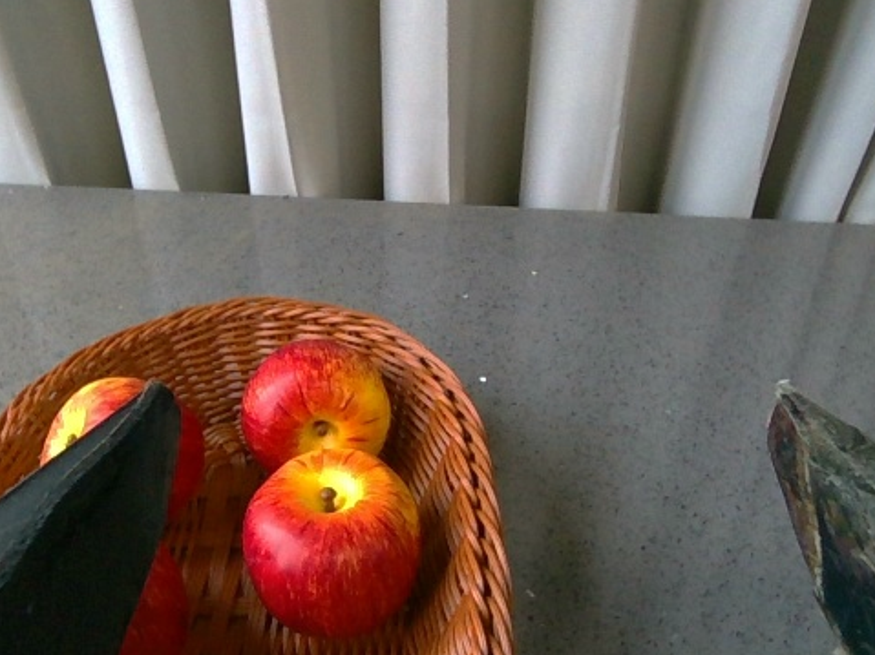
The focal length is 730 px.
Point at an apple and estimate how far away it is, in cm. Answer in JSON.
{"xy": [331, 524], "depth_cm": 27.4}
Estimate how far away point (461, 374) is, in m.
0.484
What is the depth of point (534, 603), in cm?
34.3
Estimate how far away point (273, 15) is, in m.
0.594
